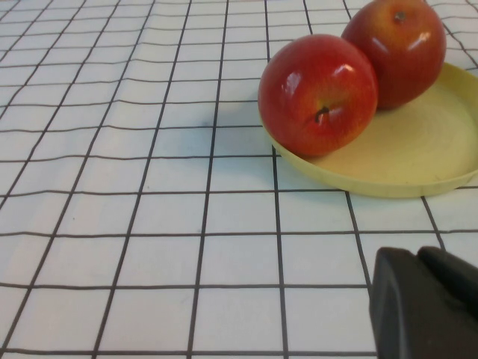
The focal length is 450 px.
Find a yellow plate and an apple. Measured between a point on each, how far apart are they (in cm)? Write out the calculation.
Yellow plate: at (417, 149), depth ≈ 33.7 cm
Apple: at (317, 93), depth ≈ 28.9 cm
Difference in the image plane ≈ 8.8 cm
Depth difference = 33.7 - 28.9 = 4.8 cm
Total distance = √(difference in the image plane² + depth difference²) = √(8.8² + 4.8²) = 10.0 cm
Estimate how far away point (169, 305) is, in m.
0.252
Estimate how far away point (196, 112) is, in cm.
39.7
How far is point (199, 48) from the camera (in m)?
0.492
